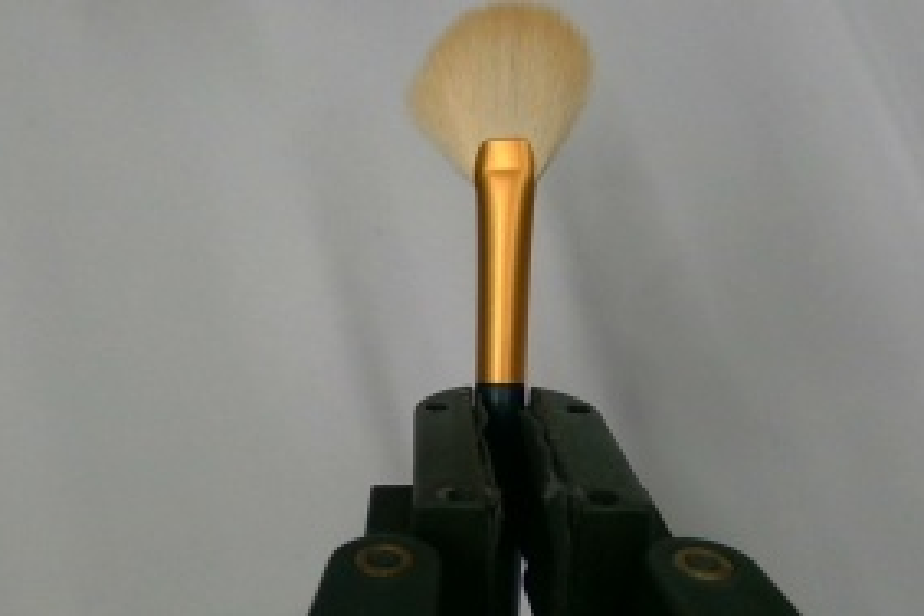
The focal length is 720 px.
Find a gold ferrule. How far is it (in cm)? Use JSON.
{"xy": [502, 172], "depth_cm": 8.2}
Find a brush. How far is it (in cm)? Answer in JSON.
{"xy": [499, 90], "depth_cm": 8.2}
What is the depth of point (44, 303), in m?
0.180
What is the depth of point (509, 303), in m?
0.086
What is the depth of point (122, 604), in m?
0.163
